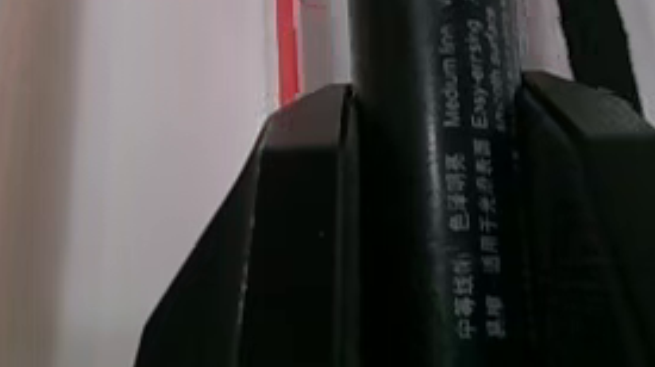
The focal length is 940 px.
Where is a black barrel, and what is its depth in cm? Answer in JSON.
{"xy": [451, 346], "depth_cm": 7.7}
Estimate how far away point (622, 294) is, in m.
0.063
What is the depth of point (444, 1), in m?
0.094
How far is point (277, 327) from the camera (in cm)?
6.2
